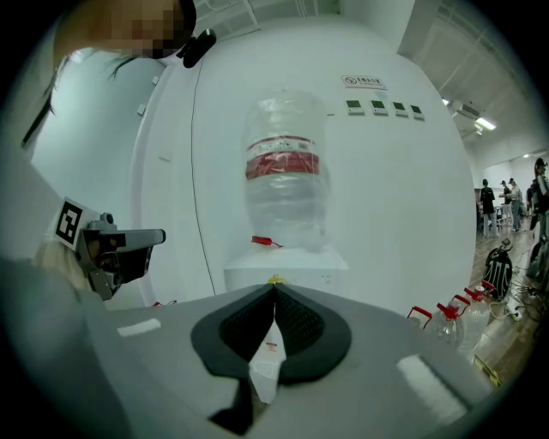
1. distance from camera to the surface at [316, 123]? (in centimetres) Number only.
32.3
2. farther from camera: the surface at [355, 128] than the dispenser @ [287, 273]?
Yes.
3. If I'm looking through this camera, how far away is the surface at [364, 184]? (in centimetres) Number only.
48.1
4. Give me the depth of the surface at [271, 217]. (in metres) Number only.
0.326
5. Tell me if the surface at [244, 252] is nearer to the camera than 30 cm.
No.
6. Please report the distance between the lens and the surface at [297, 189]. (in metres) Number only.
0.308
